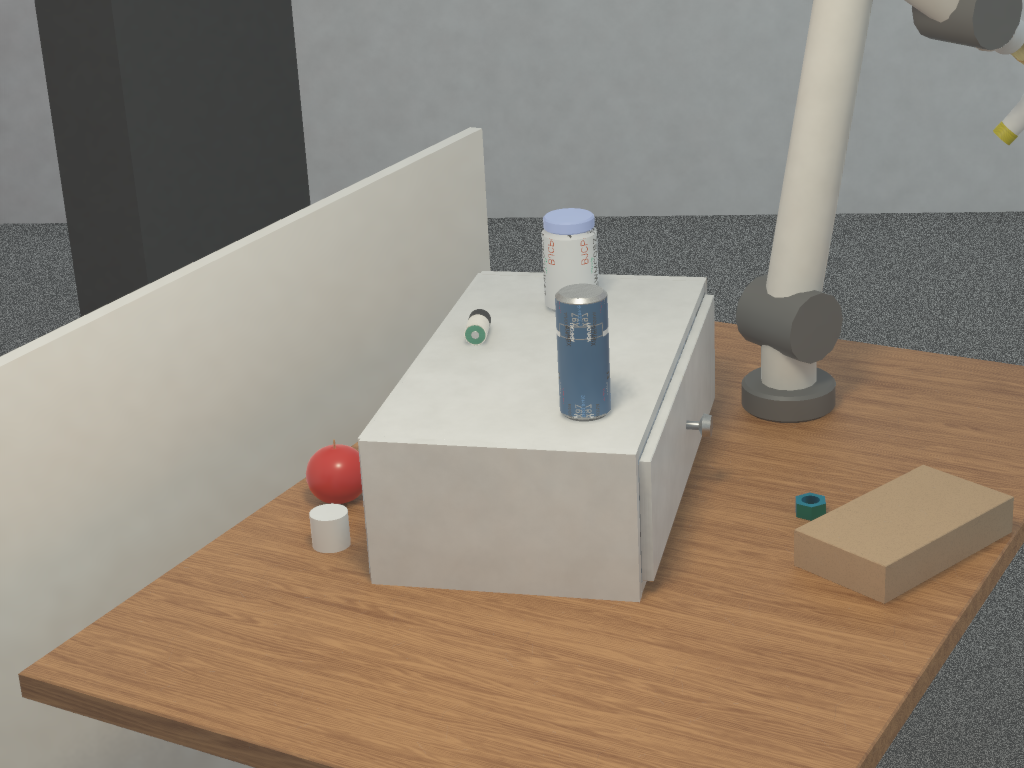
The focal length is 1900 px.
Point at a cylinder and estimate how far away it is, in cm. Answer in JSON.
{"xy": [330, 528], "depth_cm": 205.3}
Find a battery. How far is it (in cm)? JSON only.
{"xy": [477, 327], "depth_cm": 215.3}
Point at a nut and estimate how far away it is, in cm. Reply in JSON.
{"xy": [810, 506], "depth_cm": 207.2}
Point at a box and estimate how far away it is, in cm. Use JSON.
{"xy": [903, 533], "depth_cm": 194.6}
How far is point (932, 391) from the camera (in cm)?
238.9
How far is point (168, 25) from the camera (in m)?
3.062
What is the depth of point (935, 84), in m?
4.956
